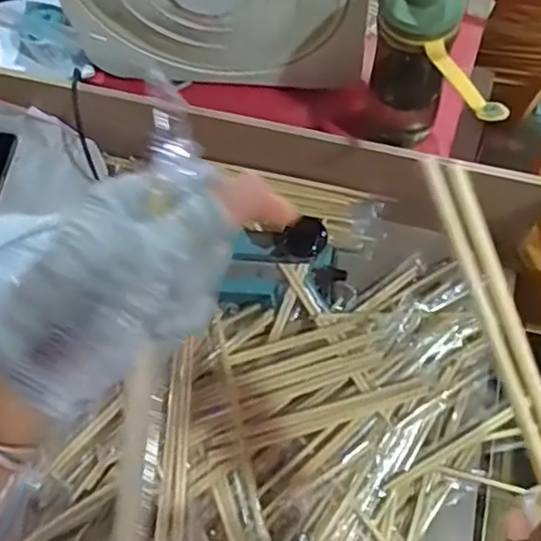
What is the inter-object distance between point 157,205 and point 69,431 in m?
0.548

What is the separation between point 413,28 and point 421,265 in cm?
32.6

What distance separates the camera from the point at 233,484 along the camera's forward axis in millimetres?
705

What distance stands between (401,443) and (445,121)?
35.4 cm

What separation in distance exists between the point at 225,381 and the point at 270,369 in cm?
4.9

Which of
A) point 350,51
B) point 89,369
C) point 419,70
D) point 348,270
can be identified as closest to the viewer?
point 89,369

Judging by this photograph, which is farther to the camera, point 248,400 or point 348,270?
point 348,270

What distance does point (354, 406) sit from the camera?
714mm

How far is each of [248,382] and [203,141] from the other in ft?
0.876

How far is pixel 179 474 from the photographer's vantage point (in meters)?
0.695

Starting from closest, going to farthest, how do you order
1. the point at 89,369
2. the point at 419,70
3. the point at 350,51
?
the point at 89,369 < the point at 419,70 < the point at 350,51

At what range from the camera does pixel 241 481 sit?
2.304 feet

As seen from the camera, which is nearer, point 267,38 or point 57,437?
point 267,38

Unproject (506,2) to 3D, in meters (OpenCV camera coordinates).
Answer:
(0.319, -0.361, 0.828)

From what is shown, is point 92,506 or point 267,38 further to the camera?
point 92,506

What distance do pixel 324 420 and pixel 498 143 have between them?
0.884m

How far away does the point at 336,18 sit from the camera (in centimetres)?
63.1

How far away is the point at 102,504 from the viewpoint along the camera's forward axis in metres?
0.742

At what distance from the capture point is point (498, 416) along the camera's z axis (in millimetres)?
733

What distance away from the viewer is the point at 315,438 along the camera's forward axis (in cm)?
71.4

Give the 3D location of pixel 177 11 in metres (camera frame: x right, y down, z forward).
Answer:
(-0.095, -0.264, 0.638)

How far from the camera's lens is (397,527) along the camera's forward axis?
696 mm

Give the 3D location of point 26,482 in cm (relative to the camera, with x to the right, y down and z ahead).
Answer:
(-26.3, 22.6, 74.2)
